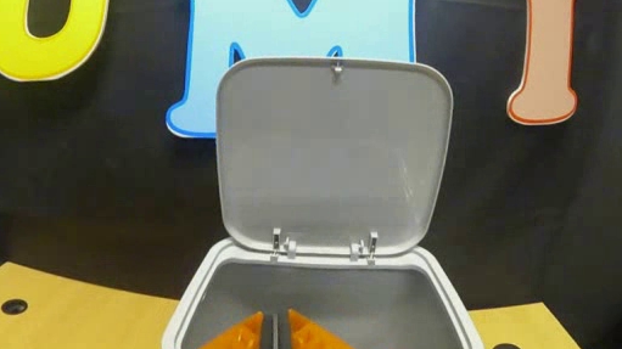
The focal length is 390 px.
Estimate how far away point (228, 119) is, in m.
0.308
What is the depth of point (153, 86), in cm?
51.8
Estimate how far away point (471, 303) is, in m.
0.580
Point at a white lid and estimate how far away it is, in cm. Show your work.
Pixel: (334, 124)
Edges: (216, 152), (444, 159)
Apparent span = √((444 − 216)² + (159 − 152)²) = 228 px
Real span ≈ 18.8 cm
Depth = focal length × real span / apparent span = 390 × 18.8 / 228 = 32.2 cm
